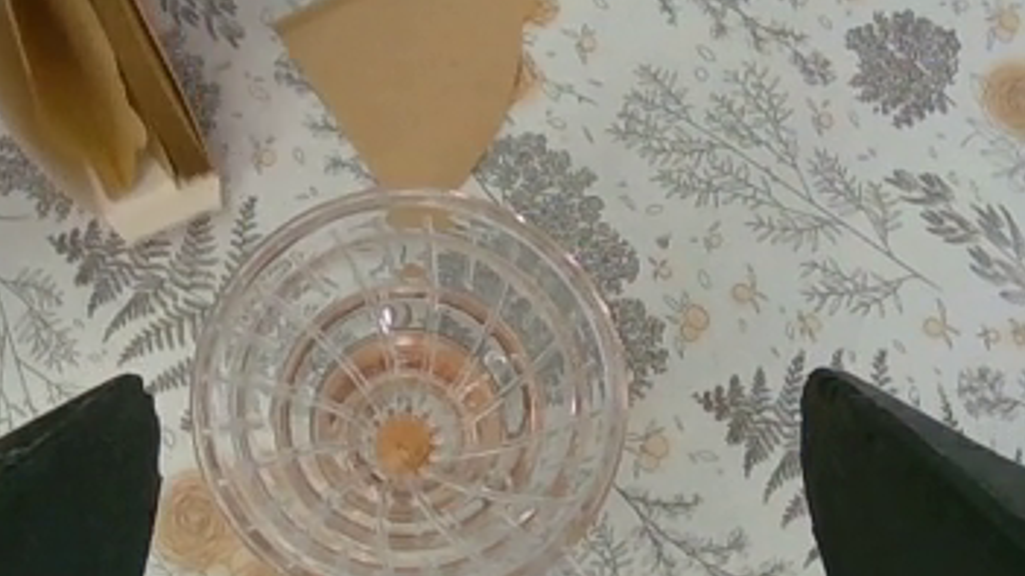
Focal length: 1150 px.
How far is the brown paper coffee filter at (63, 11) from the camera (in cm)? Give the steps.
Physical size ≈ 2.8 cm
Edge pixels: (19, 30), (89, 1)
Apparent size = √((89 - 19)² + (30 - 1)²) = 76 px
Distance from the camera = focal length × physical size / apparent size = 1150 × 2.8 / 76 = 42.4 cm
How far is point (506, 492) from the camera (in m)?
0.299
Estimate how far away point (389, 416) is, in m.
0.349
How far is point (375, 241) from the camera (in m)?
0.302
